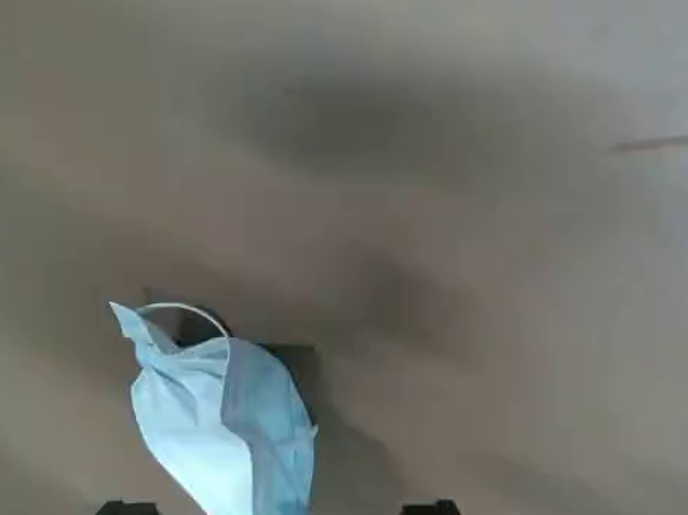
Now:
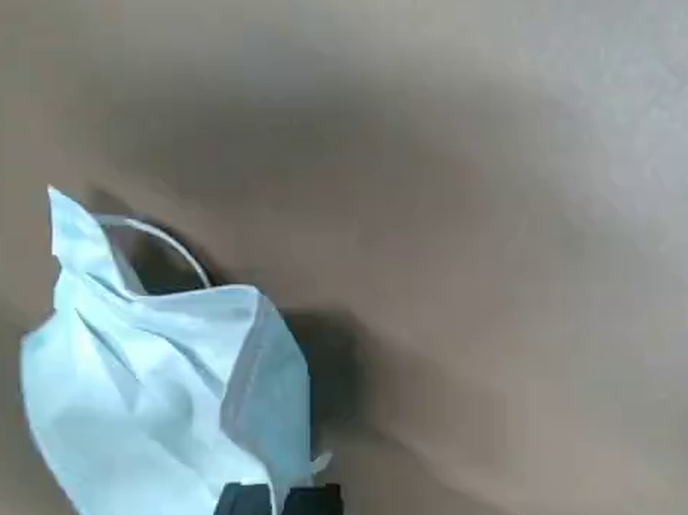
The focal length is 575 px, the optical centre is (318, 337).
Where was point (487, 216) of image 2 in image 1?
[408, 259]
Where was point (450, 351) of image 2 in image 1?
[398, 346]
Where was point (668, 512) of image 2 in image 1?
[553, 448]
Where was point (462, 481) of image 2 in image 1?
[418, 434]
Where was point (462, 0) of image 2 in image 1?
[374, 130]
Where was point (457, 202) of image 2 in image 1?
[389, 250]
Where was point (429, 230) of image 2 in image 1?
[374, 269]
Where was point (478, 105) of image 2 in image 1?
[393, 191]
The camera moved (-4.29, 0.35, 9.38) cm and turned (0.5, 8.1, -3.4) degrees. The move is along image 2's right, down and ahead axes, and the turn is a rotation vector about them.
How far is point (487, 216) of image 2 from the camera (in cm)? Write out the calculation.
Same point in image 1: (408, 259)
Lens distortion: small
With the camera's turn undone = (408, 259) rotated by (-0.5, -8.1, 3.4) degrees = (330, 268)
Shift in x = 330 - 487 = -157 px
Pixels from centre = 330 - 318 = 12 px
Depth = (focal length · move right - pixels from centre · move ahead) / shift = (575 · (-4.29) - 12 · 9.38) / (-157) = (-2466.75 - 112.56) / (-157) = -2579.31 / (-157) = 16.4 cm
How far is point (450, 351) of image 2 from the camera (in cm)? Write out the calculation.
Same point in image 1: (398, 346)
Lens distortion: small
With the camera's turn undone = (398, 346) rotated by (-0.5, -8.1, 3.4) degrees = (315, 353)
Shift in x = 315 - 450 = -135 px
Pixels from centre = 315 - 318 = -3 px
Depth = (focal length · move right - pixels from centre · move ahead) / shift = (575 · (-4.29) - (-3) · 9.38) / (-135) = (-2466.75 - (-28.14)) / (-135) = -2438.61 / (-135) = 18.1 cm
